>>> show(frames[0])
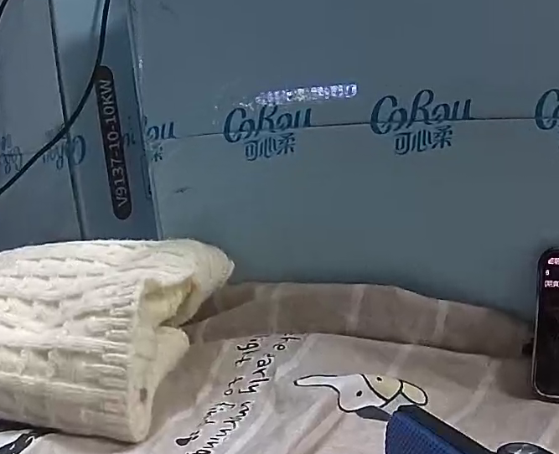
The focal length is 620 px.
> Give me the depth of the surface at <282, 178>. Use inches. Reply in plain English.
The depth is 14.1 in.
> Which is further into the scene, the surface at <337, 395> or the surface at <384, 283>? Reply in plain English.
The surface at <384, 283> is further.
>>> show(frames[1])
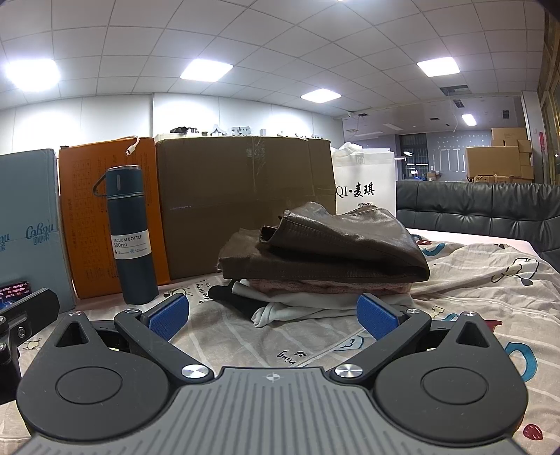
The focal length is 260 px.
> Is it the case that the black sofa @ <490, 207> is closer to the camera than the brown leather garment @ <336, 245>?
No.
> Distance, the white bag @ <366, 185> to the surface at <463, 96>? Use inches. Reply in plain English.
They're about 195.3 in apart.
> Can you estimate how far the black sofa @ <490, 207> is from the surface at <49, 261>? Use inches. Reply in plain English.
~73.8 in
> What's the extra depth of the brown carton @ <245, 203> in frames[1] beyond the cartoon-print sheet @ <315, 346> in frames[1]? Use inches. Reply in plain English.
By about 11.8 in.
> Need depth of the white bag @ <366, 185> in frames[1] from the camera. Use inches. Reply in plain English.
About 28.0 in from the camera.
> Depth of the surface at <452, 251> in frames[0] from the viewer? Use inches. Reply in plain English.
The depth is 13.0 in.
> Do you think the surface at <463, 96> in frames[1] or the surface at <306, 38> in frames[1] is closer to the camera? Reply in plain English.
That's the surface at <306, 38> in frames[1].
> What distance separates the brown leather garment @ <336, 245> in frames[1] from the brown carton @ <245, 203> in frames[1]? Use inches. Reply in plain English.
Straight line: 12.0 in.
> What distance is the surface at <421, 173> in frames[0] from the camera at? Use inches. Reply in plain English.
Approximately 12.9 in.
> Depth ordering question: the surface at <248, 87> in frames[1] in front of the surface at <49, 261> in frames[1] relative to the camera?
No.
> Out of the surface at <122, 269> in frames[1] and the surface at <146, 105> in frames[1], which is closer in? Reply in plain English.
The surface at <122, 269> in frames[1] is nearer.
